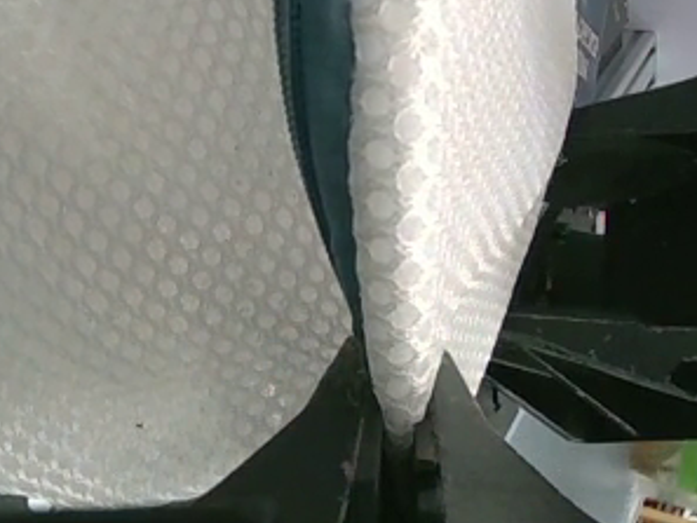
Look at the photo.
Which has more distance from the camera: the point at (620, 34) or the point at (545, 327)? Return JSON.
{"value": "point at (620, 34)"}
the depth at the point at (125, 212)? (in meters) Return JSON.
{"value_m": 0.153}
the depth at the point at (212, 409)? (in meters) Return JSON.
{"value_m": 0.160}
